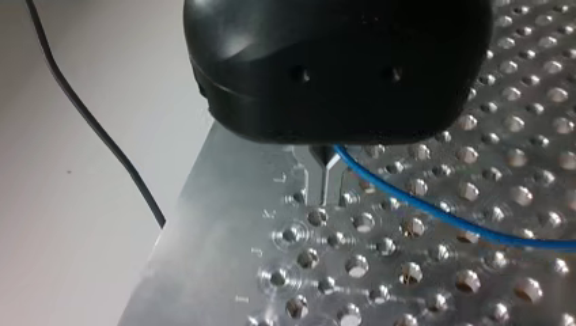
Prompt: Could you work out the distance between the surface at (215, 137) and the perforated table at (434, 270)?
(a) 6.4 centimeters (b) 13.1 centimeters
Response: (b) 13.1 centimeters

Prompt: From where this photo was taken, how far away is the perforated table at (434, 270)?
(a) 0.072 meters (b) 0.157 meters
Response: (b) 0.157 meters

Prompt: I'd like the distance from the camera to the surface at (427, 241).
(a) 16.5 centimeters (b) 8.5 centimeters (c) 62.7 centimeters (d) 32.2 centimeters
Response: (a) 16.5 centimeters

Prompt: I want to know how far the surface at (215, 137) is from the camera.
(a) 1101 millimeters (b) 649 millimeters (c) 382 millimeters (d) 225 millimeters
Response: (d) 225 millimeters

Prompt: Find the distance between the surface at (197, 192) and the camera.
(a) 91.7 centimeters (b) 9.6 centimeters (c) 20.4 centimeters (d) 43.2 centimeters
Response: (c) 20.4 centimeters

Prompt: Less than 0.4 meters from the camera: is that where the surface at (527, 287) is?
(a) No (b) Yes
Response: (b) Yes

